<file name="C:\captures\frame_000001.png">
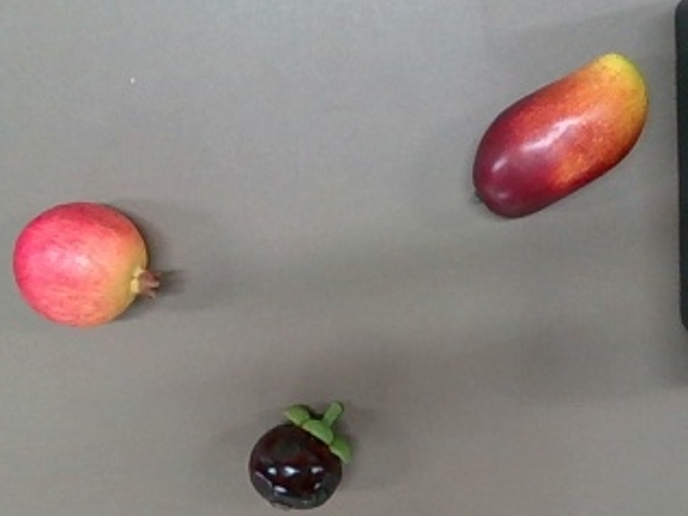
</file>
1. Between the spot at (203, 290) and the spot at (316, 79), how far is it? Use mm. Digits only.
159
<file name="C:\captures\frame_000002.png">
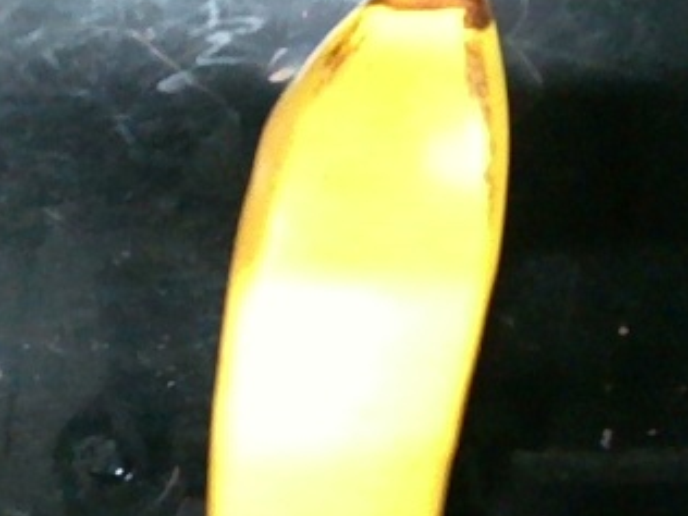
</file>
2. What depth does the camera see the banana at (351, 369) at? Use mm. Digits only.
110
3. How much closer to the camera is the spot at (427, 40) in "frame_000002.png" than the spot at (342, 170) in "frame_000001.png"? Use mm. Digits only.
445
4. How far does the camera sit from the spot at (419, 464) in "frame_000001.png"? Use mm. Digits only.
592
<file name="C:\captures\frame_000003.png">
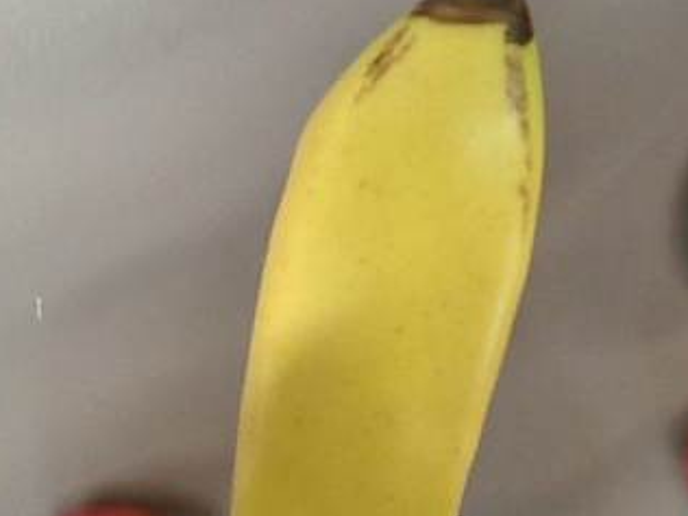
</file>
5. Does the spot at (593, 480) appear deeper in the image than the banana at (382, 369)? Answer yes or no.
yes
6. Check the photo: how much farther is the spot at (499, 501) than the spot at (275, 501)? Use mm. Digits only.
219
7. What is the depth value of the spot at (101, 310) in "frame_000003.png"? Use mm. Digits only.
301
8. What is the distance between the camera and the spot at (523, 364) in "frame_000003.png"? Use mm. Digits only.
308
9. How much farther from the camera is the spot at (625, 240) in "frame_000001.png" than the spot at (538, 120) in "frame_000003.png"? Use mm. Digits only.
440
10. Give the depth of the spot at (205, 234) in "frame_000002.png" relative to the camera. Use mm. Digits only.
142
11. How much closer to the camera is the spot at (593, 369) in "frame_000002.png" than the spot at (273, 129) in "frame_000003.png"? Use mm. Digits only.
125
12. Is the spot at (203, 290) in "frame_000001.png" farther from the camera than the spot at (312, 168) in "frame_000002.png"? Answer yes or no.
yes
